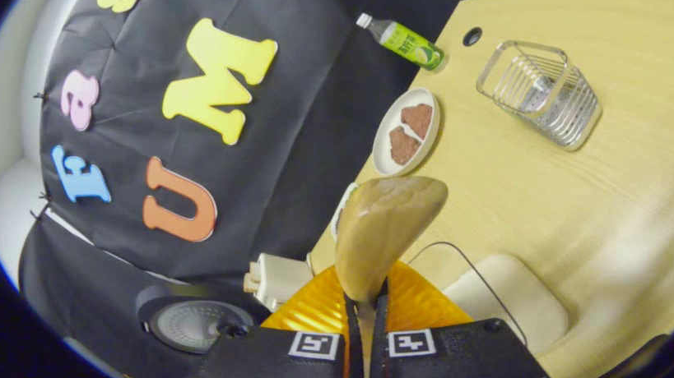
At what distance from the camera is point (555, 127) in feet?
0.594

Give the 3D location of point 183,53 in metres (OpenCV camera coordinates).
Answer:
(-0.491, -0.448, 0.608)

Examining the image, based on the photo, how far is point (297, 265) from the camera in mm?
728

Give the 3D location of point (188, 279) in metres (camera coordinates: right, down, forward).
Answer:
(-0.644, 0.471, 0.959)

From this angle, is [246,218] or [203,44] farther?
[246,218]

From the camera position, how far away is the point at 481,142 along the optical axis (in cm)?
34.3

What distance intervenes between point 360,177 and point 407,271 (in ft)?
1.901

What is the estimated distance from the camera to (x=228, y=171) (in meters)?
0.794

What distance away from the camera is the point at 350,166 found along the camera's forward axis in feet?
2.653

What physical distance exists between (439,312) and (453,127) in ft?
1.314

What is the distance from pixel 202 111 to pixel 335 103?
0.413 m

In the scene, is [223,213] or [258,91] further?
[223,213]

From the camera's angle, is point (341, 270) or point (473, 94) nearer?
point (341, 270)

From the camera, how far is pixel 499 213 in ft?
0.934

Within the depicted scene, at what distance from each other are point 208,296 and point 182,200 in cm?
59.7

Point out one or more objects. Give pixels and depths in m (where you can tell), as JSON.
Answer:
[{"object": "table", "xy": [632, 125]}, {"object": "white box", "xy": [274, 279], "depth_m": 0.606}, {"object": "wire chopstick holder", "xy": [540, 93]}, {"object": "green bottle", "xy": [403, 38], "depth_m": 0.415}, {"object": "wooden spoon", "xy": [388, 224], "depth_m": 0.088}]

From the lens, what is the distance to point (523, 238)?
239 millimetres

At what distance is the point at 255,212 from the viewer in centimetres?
86.1
